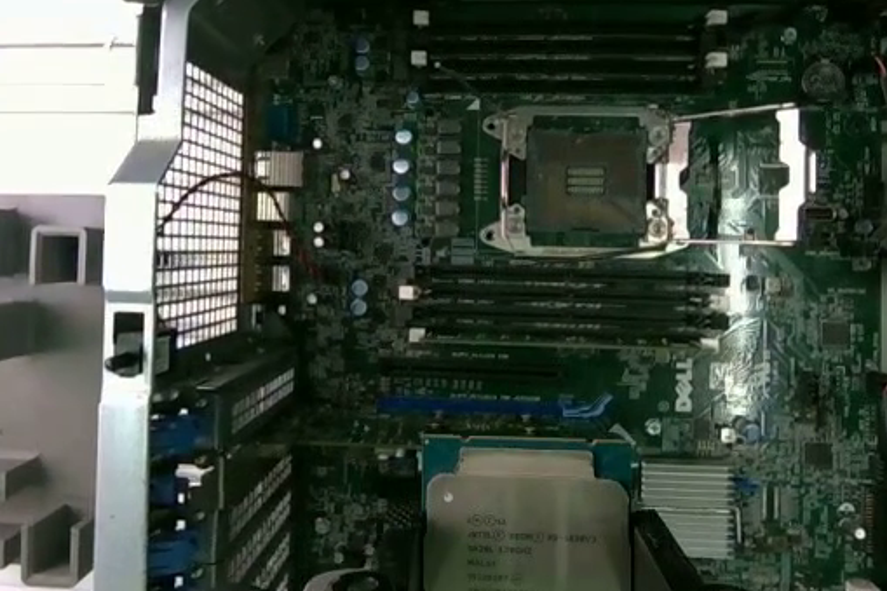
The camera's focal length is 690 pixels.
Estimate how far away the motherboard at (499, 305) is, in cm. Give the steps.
Actual size ≈ 29.8 cm
Endpoints: (272, 300), (878, 315)
Apparent size = √((878 - 272)² + (315 - 300)²) = 606 px
Depth = focal length · actual size / apparent size = 690 · 29.8 / 606 = 33.9 cm
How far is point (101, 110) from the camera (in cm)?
39.2
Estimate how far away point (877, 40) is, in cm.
33.5
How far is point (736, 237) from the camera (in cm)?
33.6
